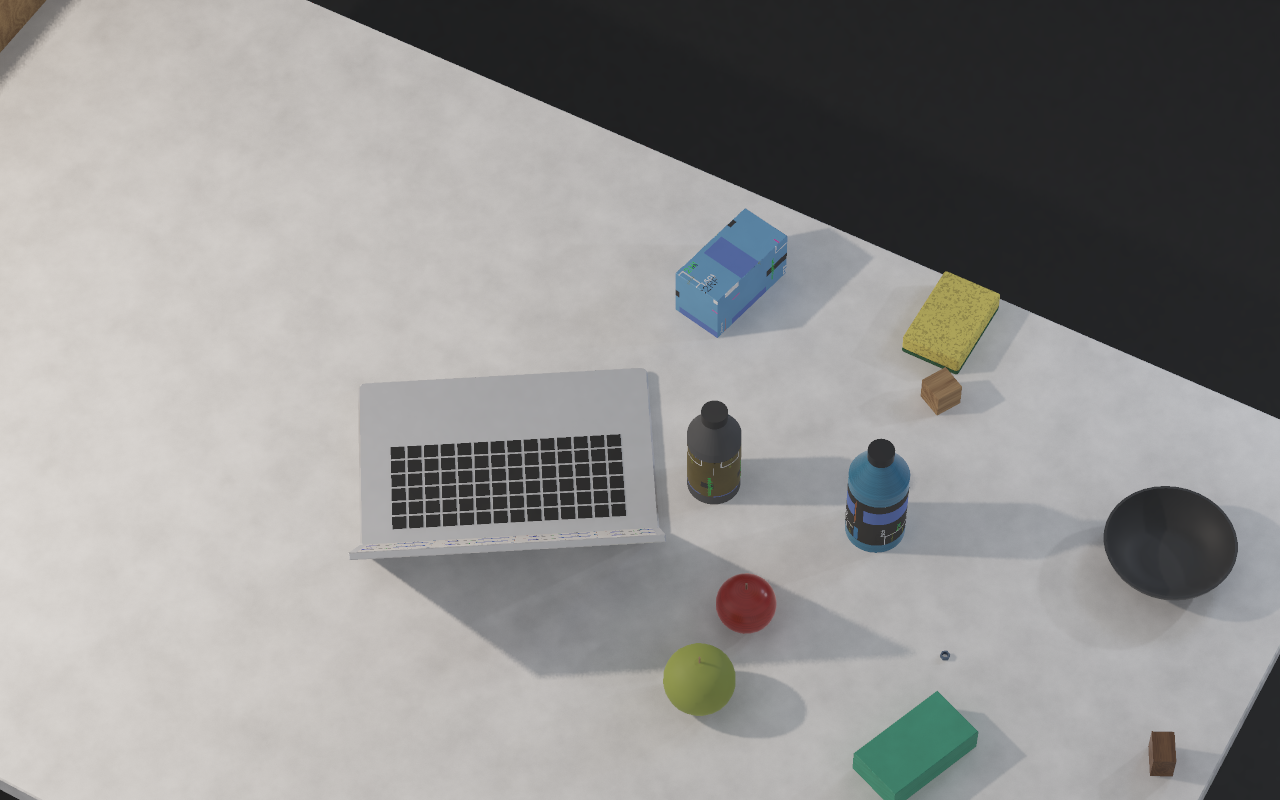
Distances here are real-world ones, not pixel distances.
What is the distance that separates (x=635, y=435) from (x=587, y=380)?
9.5 centimetres

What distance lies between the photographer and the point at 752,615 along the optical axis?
143.01 inches

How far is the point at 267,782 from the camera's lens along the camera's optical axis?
11.738 feet

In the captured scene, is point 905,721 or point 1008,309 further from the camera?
point 1008,309

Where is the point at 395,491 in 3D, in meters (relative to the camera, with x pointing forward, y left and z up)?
(3.775, 0.277, -0.104)

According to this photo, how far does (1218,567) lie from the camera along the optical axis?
3.700 m

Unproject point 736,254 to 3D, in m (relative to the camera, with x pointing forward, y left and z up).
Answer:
(3.887, -0.112, 0.170)

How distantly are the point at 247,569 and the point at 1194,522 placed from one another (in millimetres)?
1062

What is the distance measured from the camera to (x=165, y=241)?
4000 millimetres

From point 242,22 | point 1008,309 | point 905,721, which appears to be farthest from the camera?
point 242,22

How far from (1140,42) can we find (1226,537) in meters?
1.457

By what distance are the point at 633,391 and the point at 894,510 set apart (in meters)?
0.364

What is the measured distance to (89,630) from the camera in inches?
145.25

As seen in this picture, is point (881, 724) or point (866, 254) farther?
point (866, 254)

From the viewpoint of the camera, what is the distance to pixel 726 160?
487.0 cm

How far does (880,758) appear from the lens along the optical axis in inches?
139.64

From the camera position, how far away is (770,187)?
15.879ft
